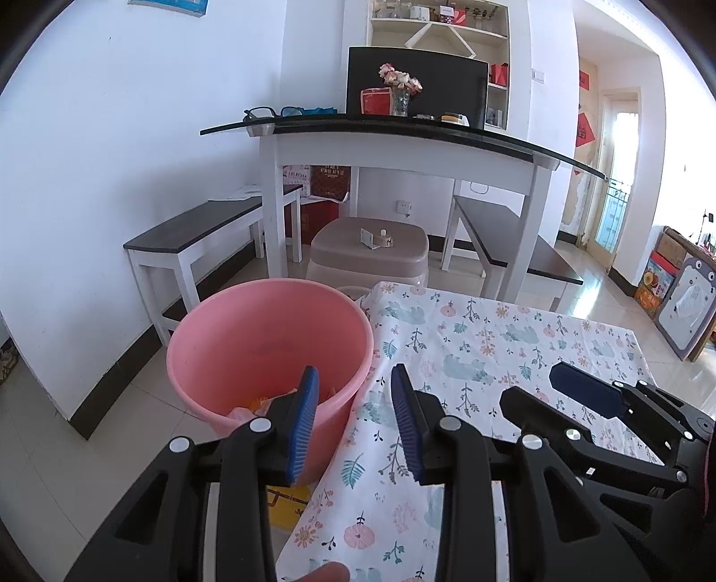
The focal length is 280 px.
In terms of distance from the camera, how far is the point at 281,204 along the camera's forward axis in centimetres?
61.0

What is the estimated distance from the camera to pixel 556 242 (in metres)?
2.40

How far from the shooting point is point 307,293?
1.174 feet

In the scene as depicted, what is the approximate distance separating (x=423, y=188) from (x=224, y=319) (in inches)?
62.52

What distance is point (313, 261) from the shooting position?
62.3 centimetres

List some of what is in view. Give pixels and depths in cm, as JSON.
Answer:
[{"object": "floral cloth", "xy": [492, 340], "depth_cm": 33.8}, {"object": "beige stool", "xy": [369, 251], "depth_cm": 58.0}, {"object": "pink bucket", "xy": [269, 340], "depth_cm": 39.6}]

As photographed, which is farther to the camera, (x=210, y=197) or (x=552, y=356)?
(x=210, y=197)

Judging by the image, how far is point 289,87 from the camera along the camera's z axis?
133.8 cm

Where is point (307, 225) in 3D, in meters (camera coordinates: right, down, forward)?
(-0.303, -0.489, 1.656)

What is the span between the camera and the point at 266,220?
0.61m

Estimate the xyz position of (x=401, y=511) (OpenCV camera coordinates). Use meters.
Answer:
(0.035, 0.158, 0.166)

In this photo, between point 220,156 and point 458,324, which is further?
point 220,156

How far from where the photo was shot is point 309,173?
1517mm

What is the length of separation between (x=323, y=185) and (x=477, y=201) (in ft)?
2.90

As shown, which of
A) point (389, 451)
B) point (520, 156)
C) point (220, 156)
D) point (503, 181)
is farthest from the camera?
point (220, 156)

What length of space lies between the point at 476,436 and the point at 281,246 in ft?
2.14

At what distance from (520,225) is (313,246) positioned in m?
0.47

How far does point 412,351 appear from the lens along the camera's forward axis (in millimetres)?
319
